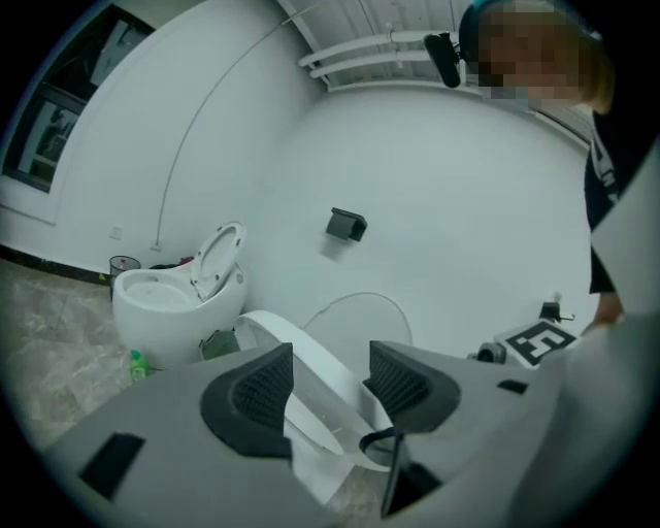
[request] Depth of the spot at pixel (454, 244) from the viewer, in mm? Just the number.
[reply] 596
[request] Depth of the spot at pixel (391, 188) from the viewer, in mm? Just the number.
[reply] 775
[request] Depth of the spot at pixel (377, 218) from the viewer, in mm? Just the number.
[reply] 777
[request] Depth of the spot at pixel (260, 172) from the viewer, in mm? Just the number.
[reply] 1301
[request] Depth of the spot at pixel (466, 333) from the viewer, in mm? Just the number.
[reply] 506
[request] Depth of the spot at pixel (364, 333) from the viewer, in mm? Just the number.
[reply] 434
